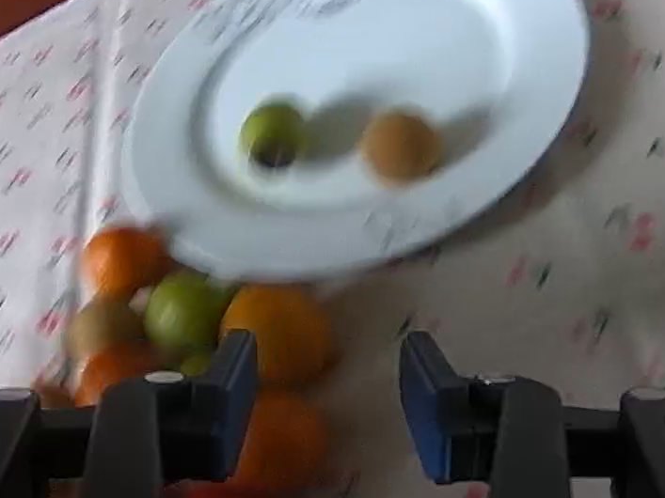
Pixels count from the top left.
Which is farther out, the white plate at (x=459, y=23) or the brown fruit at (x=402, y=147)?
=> The white plate.
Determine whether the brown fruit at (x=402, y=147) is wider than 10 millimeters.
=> Yes.
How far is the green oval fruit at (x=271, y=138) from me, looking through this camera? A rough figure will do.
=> 26 centimeters.
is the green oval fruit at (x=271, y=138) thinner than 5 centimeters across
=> Yes.
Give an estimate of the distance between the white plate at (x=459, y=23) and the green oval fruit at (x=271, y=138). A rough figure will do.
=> 10 centimeters.
